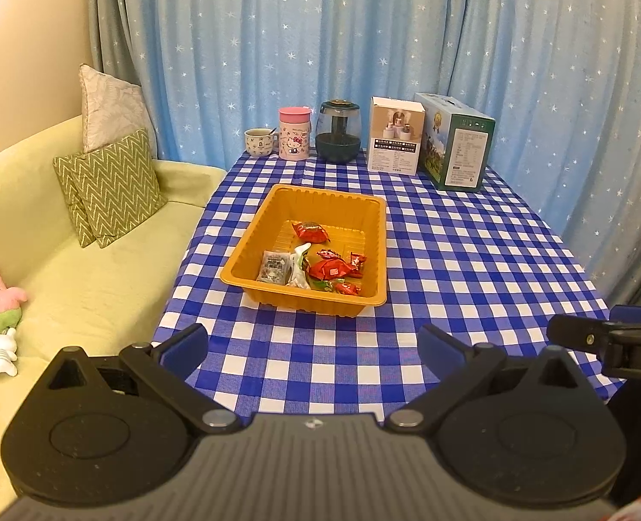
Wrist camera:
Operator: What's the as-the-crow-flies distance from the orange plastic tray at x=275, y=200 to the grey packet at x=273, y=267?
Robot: distance from the orange plastic tray at x=275, y=200 to the grey packet at x=273, y=267 is roughly 14.8 centimeters
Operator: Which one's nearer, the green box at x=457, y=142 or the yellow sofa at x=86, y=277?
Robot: Comparing how far the green box at x=457, y=142 and the yellow sofa at x=86, y=277 are from the camera, the nearer is the green box.
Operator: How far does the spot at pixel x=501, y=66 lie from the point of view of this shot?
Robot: Measured from the camera, the spot at pixel x=501, y=66 is 78.3 centimeters away.
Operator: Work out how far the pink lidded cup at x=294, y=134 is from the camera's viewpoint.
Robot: Looking through the camera, the pink lidded cup at x=294, y=134 is about 81.7 centimeters away.
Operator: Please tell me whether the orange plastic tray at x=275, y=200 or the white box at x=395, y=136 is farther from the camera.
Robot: Of the orange plastic tray at x=275, y=200 and the white box at x=395, y=136, the one with the larger depth is the white box.
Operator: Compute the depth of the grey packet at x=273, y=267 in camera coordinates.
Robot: The grey packet at x=273, y=267 lies at roughly 48.3 centimeters from the camera.
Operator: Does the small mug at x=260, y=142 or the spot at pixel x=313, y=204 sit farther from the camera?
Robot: Ranking the small mug at x=260, y=142 and the spot at pixel x=313, y=204 by depth, the farther comes out as the small mug at x=260, y=142.
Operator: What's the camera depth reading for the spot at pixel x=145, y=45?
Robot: In camera coordinates, the spot at pixel x=145, y=45 has a depth of 100.4 centimeters.
